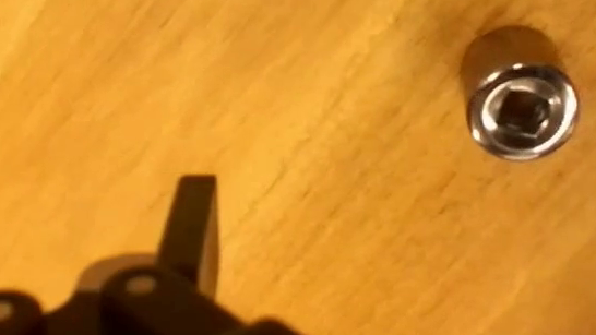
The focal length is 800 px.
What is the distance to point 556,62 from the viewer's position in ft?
0.676

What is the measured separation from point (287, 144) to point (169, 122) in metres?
0.037

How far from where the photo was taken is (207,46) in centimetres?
23.4

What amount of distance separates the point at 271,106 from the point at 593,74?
9.3cm

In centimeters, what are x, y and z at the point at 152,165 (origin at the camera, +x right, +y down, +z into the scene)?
(-4.7, -0.1, 25.6)

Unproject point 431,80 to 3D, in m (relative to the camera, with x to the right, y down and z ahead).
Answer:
(0.039, -0.025, 0.230)

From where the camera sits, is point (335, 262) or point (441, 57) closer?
point (441, 57)

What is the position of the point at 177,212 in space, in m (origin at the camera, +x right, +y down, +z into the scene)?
(-0.021, 0.008, 0.138)

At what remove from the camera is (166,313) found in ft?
0.356

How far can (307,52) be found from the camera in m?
0.231

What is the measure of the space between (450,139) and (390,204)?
0.029 m

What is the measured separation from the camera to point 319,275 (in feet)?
0.879

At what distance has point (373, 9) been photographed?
0.729 feet

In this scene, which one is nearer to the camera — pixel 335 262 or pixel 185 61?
pixel 185 61

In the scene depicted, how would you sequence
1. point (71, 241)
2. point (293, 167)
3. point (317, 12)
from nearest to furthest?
point (317, 12)
point (293, 167)
point (71, 241)

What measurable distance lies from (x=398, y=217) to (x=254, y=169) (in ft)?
0.157

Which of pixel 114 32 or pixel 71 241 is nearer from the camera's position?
pixel 114 32

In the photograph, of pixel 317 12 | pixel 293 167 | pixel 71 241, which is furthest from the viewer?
pixel 71 241

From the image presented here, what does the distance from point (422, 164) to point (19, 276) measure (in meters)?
0.148

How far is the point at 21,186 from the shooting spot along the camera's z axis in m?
0.267

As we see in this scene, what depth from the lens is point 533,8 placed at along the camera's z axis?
21.6cm

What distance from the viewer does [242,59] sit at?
23.5 cm

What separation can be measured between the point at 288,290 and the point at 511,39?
0.373 feet
